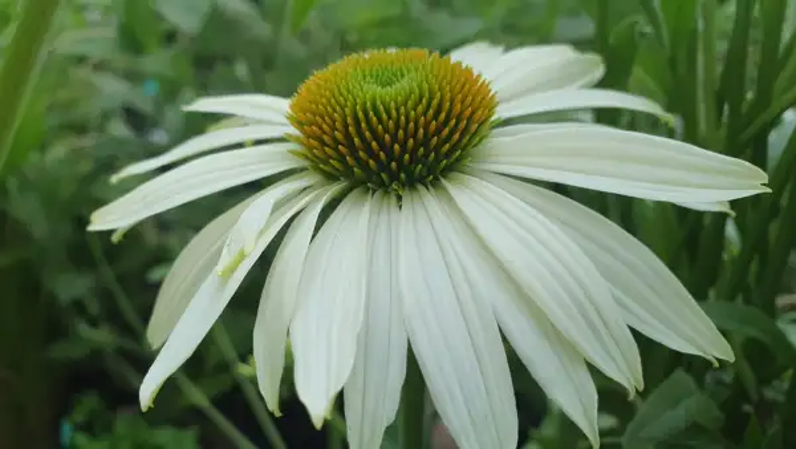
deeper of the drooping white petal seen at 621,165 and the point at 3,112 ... The point at 3,112
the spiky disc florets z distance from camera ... 0.185 m
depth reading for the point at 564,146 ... 0.168 m
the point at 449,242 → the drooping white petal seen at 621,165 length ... 0.025 m
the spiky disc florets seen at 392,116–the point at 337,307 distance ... 0.043 m
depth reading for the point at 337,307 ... 0.152 m
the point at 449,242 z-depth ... 0.160 m
